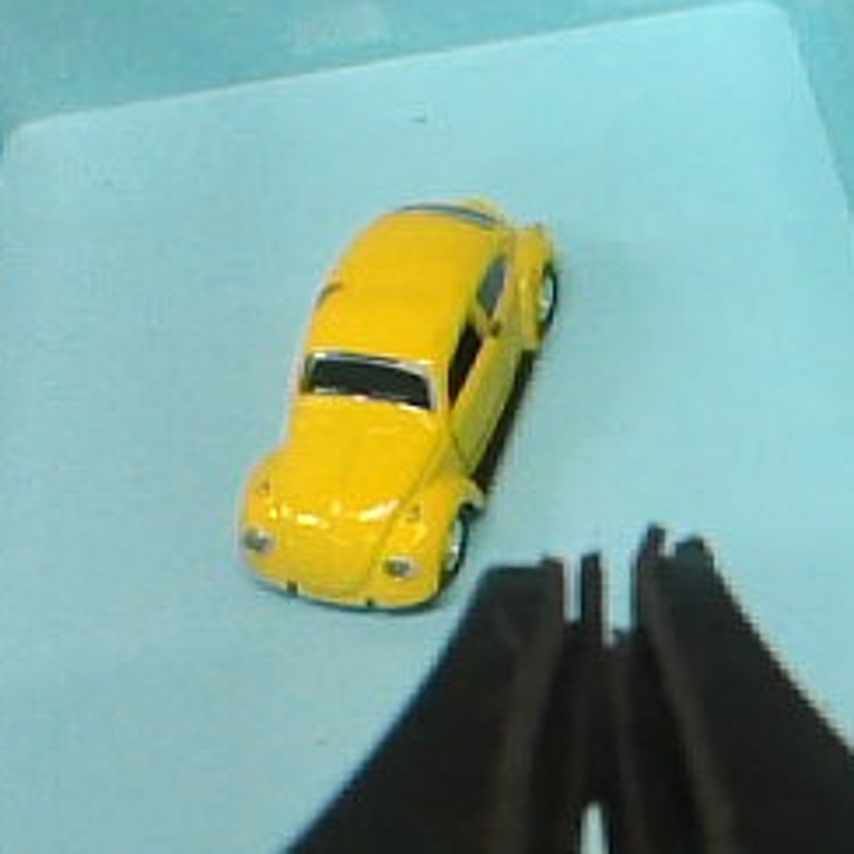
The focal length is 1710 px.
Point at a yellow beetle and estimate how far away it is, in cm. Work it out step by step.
Location: (432, 316)
Edges: (325, 600), (473, 200)
Size in pixels = sqrt((473 - 325)**2 + (600 - 200)**2) = 427 px
Actual size ~ 9.5 cm
Depth = focal length * actual size / size in pixels = 1710 * 9.5 / 427 = 38.0 cm
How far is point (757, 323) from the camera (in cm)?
40.1
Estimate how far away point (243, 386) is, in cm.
40.6
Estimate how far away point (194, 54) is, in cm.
46.7
